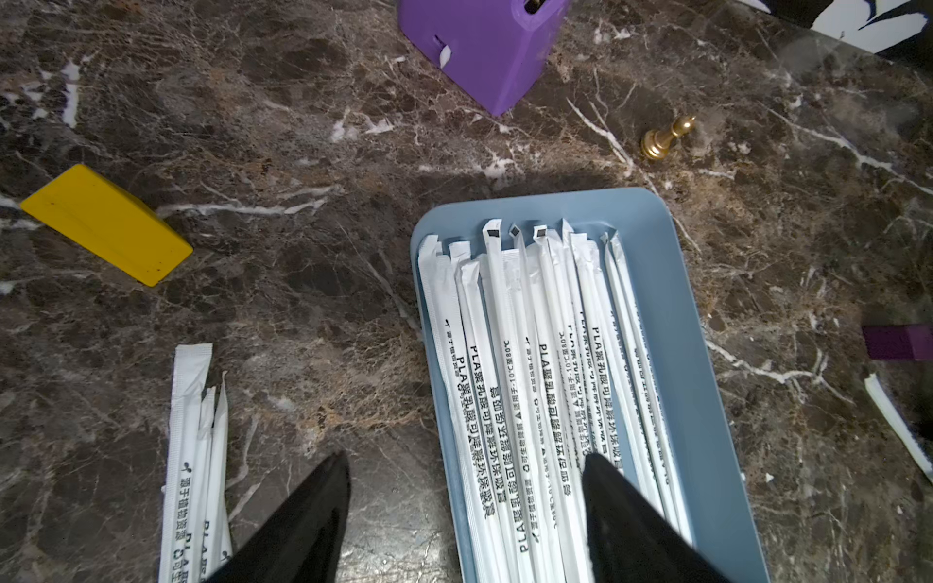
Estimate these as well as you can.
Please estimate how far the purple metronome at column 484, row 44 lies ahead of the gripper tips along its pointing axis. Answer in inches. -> 8 in
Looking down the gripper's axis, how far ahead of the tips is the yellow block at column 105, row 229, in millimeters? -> 95 mm
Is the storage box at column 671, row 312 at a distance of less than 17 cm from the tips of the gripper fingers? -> No
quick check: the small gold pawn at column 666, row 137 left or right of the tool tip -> Right
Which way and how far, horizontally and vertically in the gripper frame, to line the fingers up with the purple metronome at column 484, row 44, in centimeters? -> 2 cm right and 12 cm up
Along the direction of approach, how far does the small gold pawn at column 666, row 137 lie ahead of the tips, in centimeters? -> 23 cm
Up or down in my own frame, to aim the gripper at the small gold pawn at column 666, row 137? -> Up
